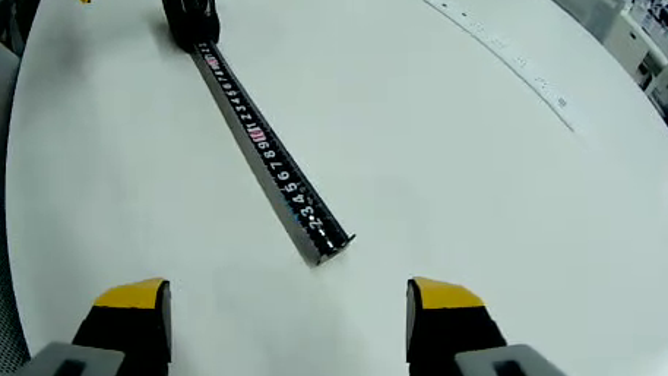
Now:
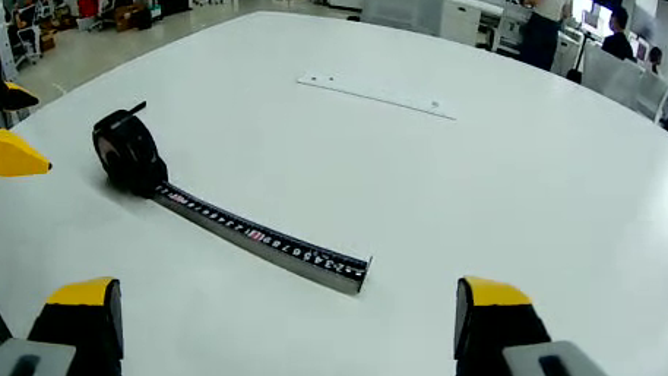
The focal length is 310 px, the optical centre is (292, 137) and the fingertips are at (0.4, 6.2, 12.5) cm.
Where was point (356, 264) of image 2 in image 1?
[335, 232]
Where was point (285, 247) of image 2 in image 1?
[275, 164]
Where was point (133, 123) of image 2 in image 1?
out of view
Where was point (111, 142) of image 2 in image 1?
out of view
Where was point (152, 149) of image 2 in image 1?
[209, 0]
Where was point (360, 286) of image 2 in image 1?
[322, 260]
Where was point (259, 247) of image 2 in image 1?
[250, 149]
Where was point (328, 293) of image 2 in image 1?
[291, 247]
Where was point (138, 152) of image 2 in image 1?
[189, 1]
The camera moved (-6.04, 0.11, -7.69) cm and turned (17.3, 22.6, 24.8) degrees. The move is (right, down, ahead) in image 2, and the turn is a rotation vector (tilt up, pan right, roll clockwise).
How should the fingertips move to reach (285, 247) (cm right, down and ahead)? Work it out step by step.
Same point in image 1: (275, 164)
Lens distortion: small
Corrected for the turn = (275, 164) rotated by (-17.3, -22.6, -24.8) degrees = (178, 306)
Parallax in x = 178 - 285 = -107 px
Pixels from centre = 178 - 292 = -114 px
Depth = (focal length · move right - pixels from centre · move ahead) / parallax = (310 · (-6.04) - (-114) · (-7.69)) / (-107) = (-1872.4 - 876.66) / (-107) = -2749.06 / (-107) = 25.7 cm
Right of the camera ≈ -0.6 cm
Down from the camera ≈ 9.6 cm
Offset = (right, down, depth) - fingertips = (-0.6, 9.6, 25.7) - (0.4, 6.2, 12.5) = (-1.0, 3.4, 13.2) cm
If I closed now, would that point be between the fingertips? no
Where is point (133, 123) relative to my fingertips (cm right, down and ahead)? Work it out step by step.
Same point in image 1: out of view, so can't triangulate
Depth ≈ 29.6 cm
Right of the camera ≈ -16.8 cm
Down from the camera ≈ -1.5 cm
Offset = (right, down, depth) - fingertips = (-16.8, -1.5, 29.6) - (0.4, 6.2, 12.5) = (-17.2, -7.7, 17.1) cm
If I closed now, would that point be between the fingertips? no
